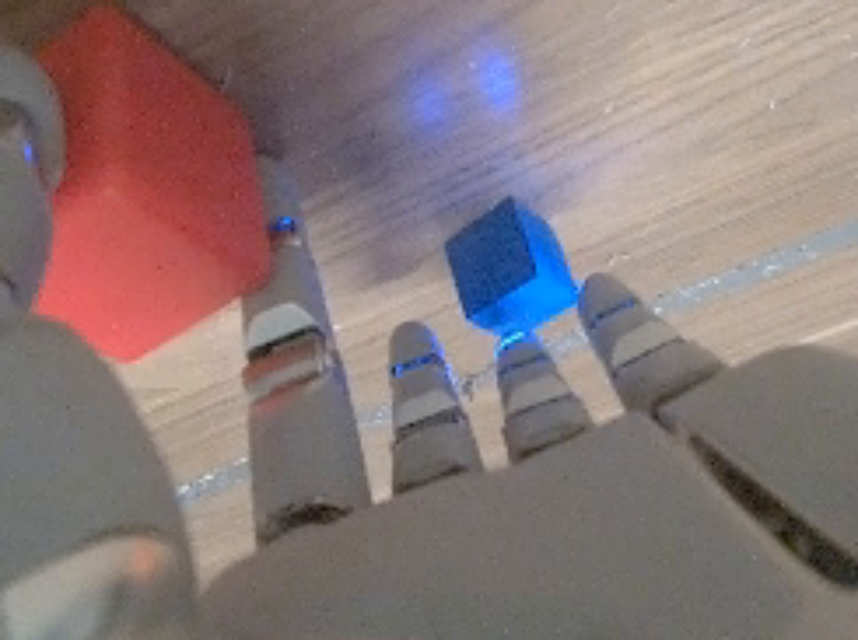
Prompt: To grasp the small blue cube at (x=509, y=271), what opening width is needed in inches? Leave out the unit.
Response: 1.2

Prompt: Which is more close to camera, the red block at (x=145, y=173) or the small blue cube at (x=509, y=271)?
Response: red block

